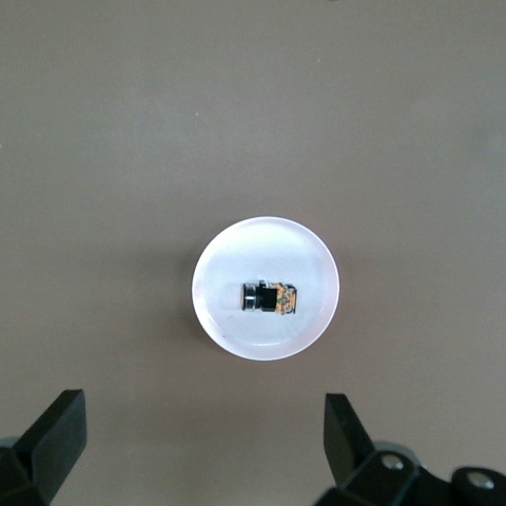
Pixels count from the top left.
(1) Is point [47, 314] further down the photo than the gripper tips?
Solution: No
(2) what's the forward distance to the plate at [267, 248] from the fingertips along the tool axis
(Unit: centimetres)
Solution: Approximately 36.2 centimetres
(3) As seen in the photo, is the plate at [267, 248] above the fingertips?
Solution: Yes
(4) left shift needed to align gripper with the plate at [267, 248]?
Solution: No
